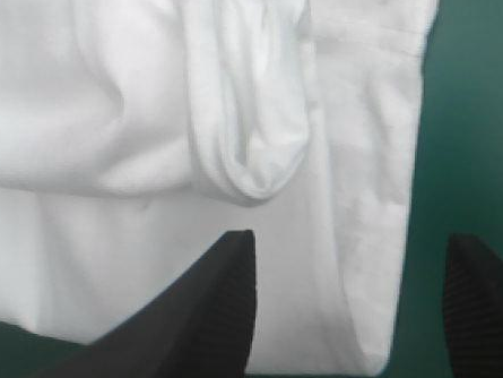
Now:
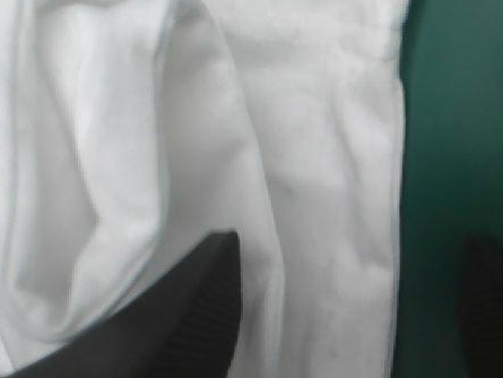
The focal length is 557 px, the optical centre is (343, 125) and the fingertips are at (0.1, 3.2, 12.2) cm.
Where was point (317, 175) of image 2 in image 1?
[348, 139]
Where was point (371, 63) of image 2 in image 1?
[405, 58]
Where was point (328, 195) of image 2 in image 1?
[357, 153]
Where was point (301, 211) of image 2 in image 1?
[336, 162]
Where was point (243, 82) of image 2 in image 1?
[317, 61]
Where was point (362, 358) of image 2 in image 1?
[381, 271]
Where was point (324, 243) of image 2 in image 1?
[351, 190]
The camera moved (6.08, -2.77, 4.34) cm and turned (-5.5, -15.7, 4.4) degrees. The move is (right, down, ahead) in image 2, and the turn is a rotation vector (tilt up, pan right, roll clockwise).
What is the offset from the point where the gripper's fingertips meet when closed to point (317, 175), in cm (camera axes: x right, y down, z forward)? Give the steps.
Match in image 1: (348, 139)
Lens distortion: small
Without the rotation = (348, 139) rotated by (5.5, 15.7, -4.4) degrees = (504, 78)
Disparity in x = 504 − 317 = 187 px
Pixels from centre = 504 − 343 = 161 px
Depth = (focal length × move right − pixels from centre × move ahead) / disparity = (557 × 6.08 − 161 × 4.34) / 187 = (3386.56 − 698.74) / 187 = 2687.82 / 187 = 14.4 cm
Right of the camera = (x − centre x) × depth / focal length = (317 − 343) × 14.4 / 557 = -0.7 cm
Down from the camera = (y − centre y) × depth / focal length = (175 − 125) × 14.4 / 557 = 1.3 cm
Offset = (right, down, depth) − fingertips = (-0.7, 1.3, 14.4) − (0.1, 3.2, 12.2) = (-0.8, -1.9, 2.2) cm
If I closed now, would that point be between the fingertips? no
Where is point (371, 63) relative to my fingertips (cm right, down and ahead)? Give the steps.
Match in image 1: (405, 58)
Lens distortion: small
Without the rotation = (405, 58) rotated by (5.5, 15.7, -4.4) degrees = (563, -15)
Disparity in x = 563 − 371 = 192 px
Pixels from centre = 563 − 343 = 220 px
Depth = (focal length × move right − pixels from centre × move ahead) / disparity = (557 × 6.08 − 220 × 4.34) / 192 = (3386.56 − 954.8) / 192 = 2431.76 / 192 = 12.7 cm
Right of the camera = (x − centre x) × depth / focal length = (371 − 343) × 12.7 / 557 = 0.6 cm
Down from the camera = (y − centre y) × depth / focal length = (63 − 125) × 12.7 / 557 = -1.4 cm
Offset = (right, down, depth) − fingertips = (0.6, -1.4, 12.7) − (0.1, 3.2, 12.2) = (0.5, -4.6, 0.5) cm
If I closed now, would that point be between the fingertips? no
